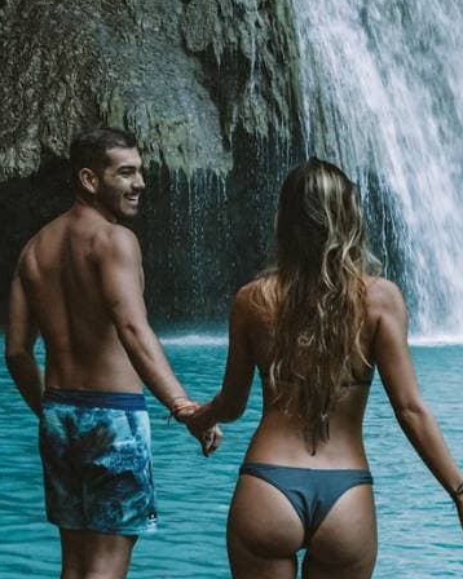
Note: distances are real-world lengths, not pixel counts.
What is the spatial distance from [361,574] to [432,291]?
42.3ft

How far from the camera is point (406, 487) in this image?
28.1ft

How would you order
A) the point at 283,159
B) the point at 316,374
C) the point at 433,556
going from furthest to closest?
the point at 283,159 → the point at 433,556 → the point at 316,374

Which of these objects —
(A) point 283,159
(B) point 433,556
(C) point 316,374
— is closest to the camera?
(C) point 316,374

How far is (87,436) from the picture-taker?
4567 mm

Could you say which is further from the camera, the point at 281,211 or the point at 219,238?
the point at 219,238

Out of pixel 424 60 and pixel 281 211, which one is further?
pixel 424 60

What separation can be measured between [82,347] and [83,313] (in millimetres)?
98

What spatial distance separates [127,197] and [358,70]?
39.4 ft

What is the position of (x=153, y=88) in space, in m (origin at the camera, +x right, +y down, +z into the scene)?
(-0.76, -1.95, 15.33)

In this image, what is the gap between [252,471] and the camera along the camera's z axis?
3700 millimetres

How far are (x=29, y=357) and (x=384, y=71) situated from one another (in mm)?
12187

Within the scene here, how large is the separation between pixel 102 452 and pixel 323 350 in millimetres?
1123

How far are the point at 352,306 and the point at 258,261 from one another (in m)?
13.3

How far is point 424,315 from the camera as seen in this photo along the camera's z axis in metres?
16.4

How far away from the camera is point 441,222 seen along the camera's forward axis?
655 inches

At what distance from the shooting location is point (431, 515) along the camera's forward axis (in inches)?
315

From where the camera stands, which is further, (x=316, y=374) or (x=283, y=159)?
(x=283, y=159)

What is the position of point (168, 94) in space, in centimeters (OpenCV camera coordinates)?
(-61, -189, 1534)

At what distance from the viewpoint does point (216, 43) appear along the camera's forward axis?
51.2 ft

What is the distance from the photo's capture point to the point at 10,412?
11.2 metres

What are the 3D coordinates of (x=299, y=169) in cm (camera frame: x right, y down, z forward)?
(16, -28, 366)

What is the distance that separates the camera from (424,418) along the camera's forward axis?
3735 mm
